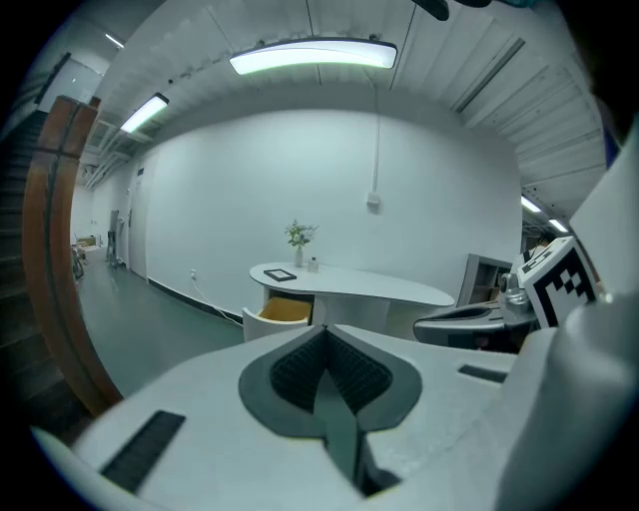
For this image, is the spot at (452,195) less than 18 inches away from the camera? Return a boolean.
False
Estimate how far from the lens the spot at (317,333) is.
About 3.7 inches from the camera.
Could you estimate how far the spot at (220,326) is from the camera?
Roughly 48.2 inches from the viewpoint.
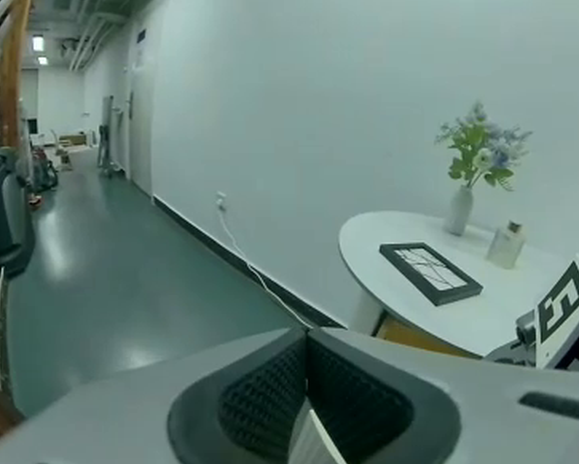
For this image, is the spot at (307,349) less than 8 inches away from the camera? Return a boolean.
True
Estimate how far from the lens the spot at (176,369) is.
About 2.7 inches from the camera.
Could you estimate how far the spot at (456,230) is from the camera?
Roughly 21.7 inches from the viewpoint.
